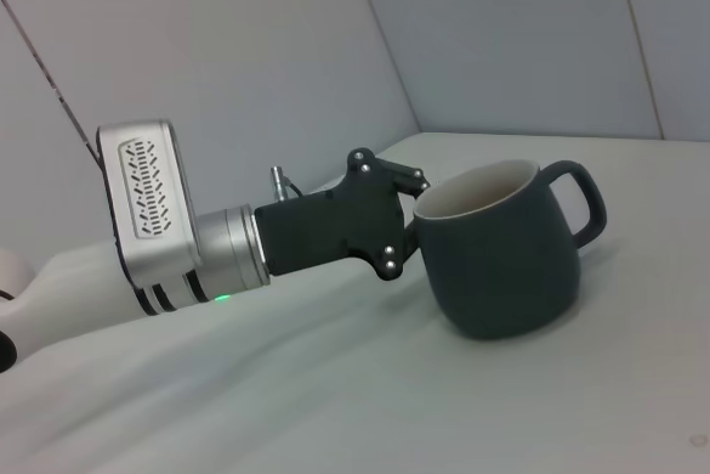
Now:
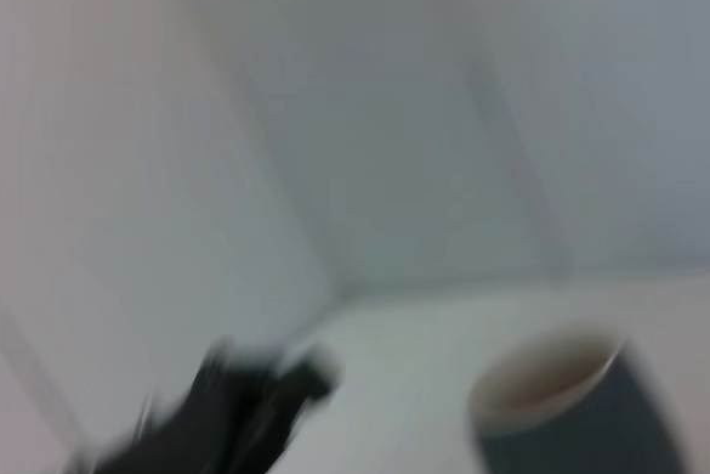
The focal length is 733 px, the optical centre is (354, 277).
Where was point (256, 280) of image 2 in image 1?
[310, 127]
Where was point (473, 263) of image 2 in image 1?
[543, 136]
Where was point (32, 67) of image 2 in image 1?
out of view
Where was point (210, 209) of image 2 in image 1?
[270, 44]
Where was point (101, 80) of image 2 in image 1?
out of view
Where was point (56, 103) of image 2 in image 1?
out of view
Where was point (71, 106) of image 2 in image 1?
out of view
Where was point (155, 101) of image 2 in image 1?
out of view
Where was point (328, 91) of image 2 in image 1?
out of view
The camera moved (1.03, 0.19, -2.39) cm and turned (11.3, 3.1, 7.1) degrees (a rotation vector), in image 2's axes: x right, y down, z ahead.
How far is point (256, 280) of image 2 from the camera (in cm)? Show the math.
Match in image 1: (310, 127)
Lens distortion: small
With the camera's turn undone = (310, 127) rotated by (-11.3, -3.1, -7.1) degrees = (262, 282)
Parallax in x = 262 - 256 = 6 px, too small to triangulate
Estimated depth ~ 92.4 cm
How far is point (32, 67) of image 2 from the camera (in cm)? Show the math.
Match in image 1: out of view, so can't triangulate
Estimated depth ~ 77.5 cm
